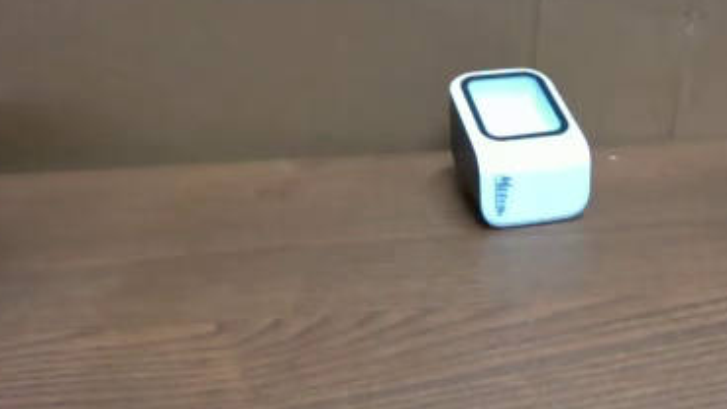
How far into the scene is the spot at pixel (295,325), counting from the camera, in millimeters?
about 396 millimeters
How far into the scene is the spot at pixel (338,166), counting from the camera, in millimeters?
about 607 millimeters
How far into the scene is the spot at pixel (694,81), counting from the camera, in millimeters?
about 593 millimeters
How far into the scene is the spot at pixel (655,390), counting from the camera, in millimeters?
about 322 millimeters
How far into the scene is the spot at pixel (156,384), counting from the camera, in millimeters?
about 360 millimeters
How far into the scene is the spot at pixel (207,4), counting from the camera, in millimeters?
about 582 millimeters
